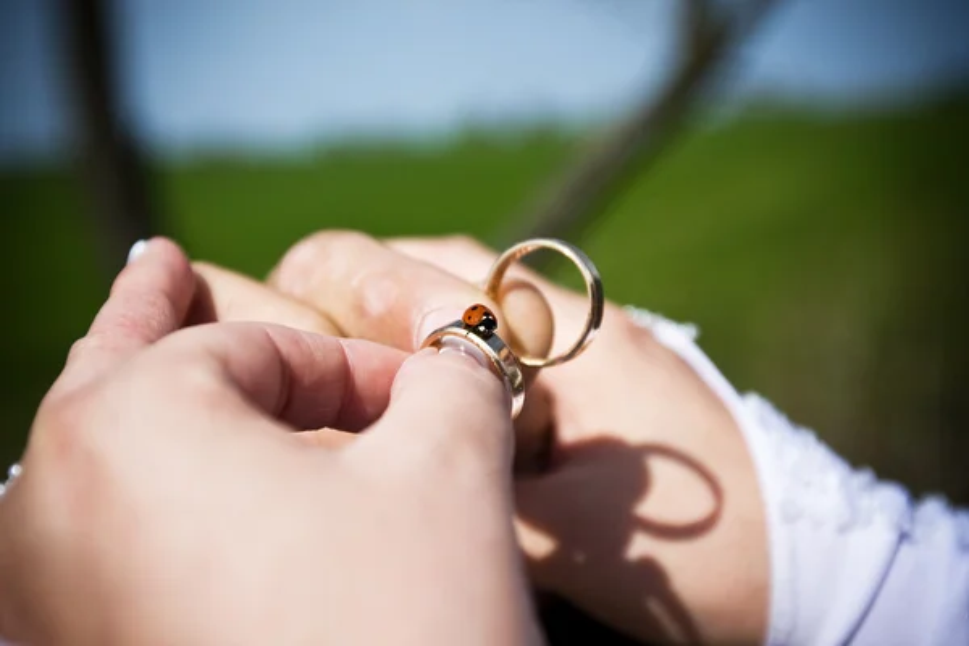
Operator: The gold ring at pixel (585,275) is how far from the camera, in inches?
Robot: 8.9
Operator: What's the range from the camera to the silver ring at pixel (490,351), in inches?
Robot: 7.9
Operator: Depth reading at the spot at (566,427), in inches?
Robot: 10.8
